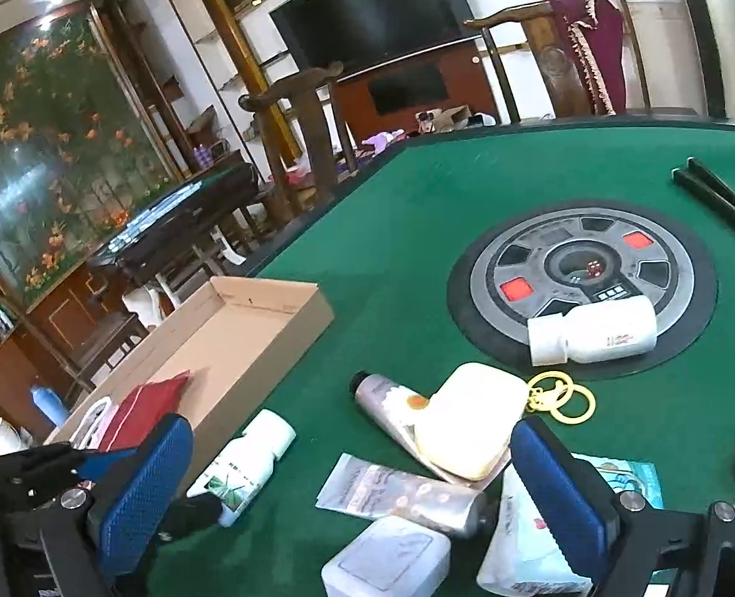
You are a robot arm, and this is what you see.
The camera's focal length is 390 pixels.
direct distance the point at (348, 64)–the point at (168, 59) (metres): 2.0
Distance (the point at (306, 255), the point at (158, 507)) (metres): 0.4
est. distance the point at (449, 462) to the point at (392, 110) (metres): 2.6
measured depth of the point at (392, 110) (metres): 2.4
the point at (449, 462) distance from lens (metres): 0.2
the point at (364, 23) camera distance (metres): 1.9
camera-to-point at (348, 64) distance (metres): 2.2
the point at (168, 59) z-depth (metres): 2.8
